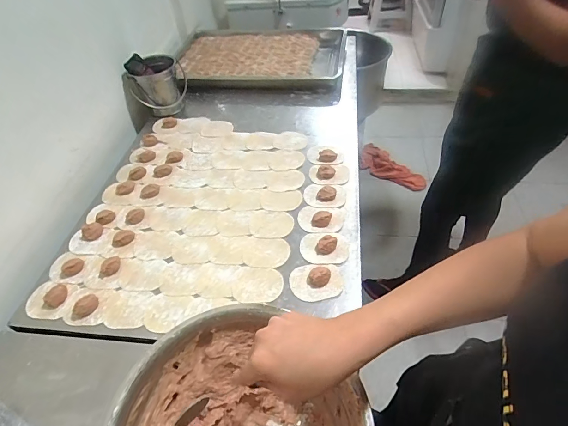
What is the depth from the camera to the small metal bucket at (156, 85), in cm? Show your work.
Edge pixels: (127, 84), (187, 84)
Actual size parallel to the image plane ≈ 17.8 cm
Size in the image = 187 - 127 = 60 px
Focal length ≈ 350 px
Depth = focal length · actual size / size in the image = 350 · 17.8 / 60 = 103.8 cm
